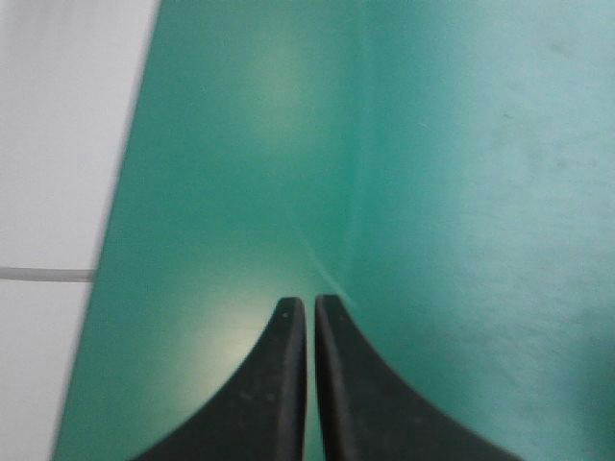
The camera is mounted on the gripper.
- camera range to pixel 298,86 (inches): 14.3
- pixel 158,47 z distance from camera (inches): 16.3
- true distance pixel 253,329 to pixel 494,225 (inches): 6.7
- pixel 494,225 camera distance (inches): 11.7
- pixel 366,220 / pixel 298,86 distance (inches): 4.7
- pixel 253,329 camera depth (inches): 12.6
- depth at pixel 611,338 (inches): 10.4
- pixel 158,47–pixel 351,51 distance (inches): 6.8
